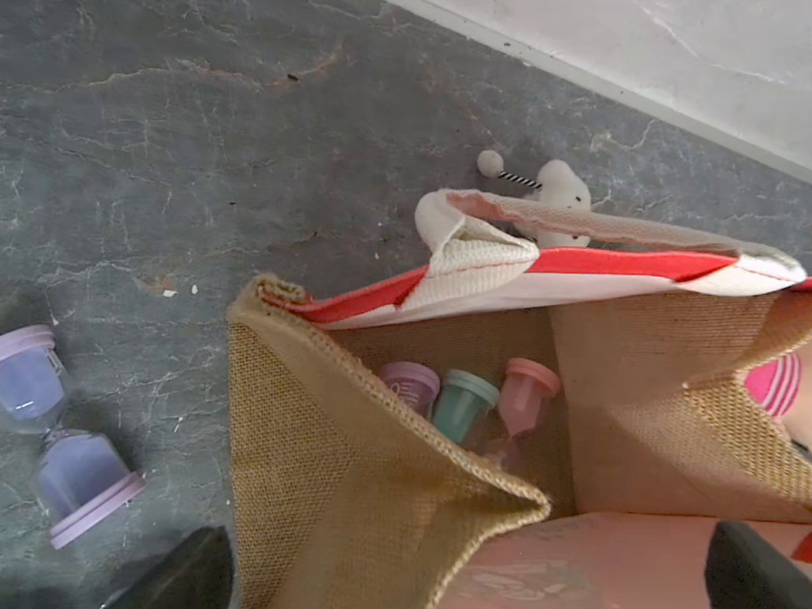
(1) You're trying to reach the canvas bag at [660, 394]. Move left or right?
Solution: right
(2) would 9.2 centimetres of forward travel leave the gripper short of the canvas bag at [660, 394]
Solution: yes
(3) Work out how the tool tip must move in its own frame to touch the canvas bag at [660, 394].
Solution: 9.3 centimetres to the right, then 7.9 centimetres down, then 13.8 centimetres forward
